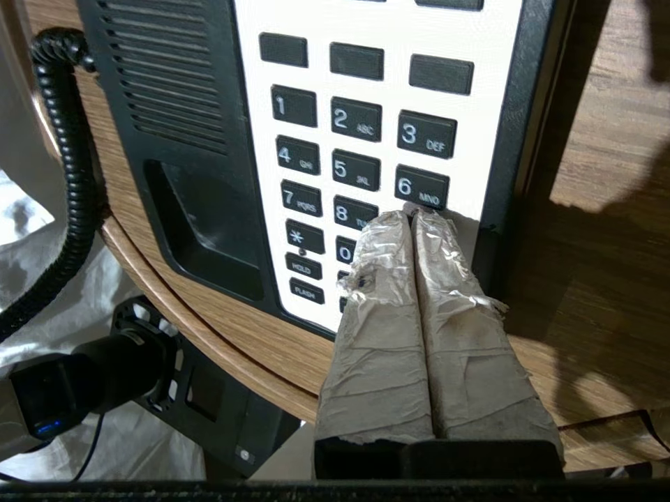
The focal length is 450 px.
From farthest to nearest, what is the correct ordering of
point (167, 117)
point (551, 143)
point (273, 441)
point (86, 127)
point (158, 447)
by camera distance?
point (158, 447) > point (273, 441) > point (86, 127) > point (167, 117) > point (551, 143)

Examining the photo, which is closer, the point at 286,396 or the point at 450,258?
the point at 450,258

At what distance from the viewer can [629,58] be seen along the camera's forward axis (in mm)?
117

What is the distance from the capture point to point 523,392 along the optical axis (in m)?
0.08

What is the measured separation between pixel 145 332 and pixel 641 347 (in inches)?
22.00

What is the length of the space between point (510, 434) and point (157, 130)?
15.8cm

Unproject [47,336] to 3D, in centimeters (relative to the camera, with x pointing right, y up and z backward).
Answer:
(-41.0, -12.3, -66.9)

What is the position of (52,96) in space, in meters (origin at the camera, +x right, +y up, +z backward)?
(-0.156, 0.086, -0.260)

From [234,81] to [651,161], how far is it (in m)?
0.13

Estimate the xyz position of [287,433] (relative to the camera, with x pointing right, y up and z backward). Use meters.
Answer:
(-0.052, -0.205, -0.506)

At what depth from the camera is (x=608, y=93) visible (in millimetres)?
124

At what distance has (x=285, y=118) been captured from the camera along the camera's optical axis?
0.448ft

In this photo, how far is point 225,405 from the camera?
0.55 metres

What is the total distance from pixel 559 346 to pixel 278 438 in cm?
41.2

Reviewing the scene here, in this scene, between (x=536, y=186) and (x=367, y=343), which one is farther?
(x=536, y=186)

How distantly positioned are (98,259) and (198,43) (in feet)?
2.04

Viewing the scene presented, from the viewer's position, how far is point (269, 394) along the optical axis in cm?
28.0

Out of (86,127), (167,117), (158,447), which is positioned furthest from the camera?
(158,447)

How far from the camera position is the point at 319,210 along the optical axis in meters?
0.15

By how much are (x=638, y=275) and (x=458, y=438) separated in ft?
0.36

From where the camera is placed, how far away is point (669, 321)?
0.14 meters

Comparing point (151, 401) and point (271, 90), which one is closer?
point (271, 90)

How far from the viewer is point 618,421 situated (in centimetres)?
17.1
